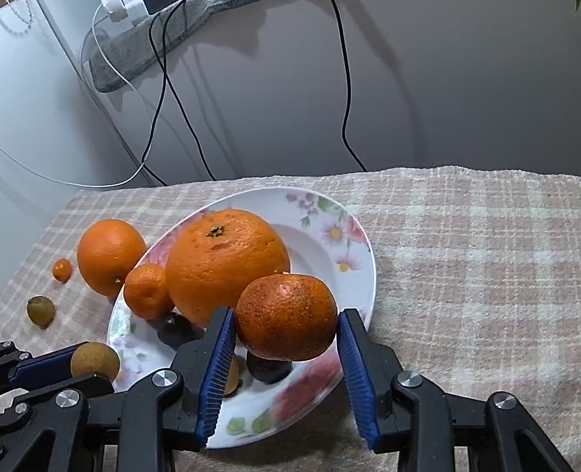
What is the depth value of the mottled tangerine located at (x=287, y=316), in meters? No need to be exact. Leave out the unit. 0.11
which is nearer, the spot at (x=143, y=349) or the spot at (x=531, y=353) spot at (x=531, y=353)
What's the range from the camera to the spot at (x=290, y=276), in meters? No need to be exact. Leave out the unit. 0.12
How far is the spot at (x=389, y=186) from where the picture was taken, in meters? No need to be exact. Leave out the unit. 0.25
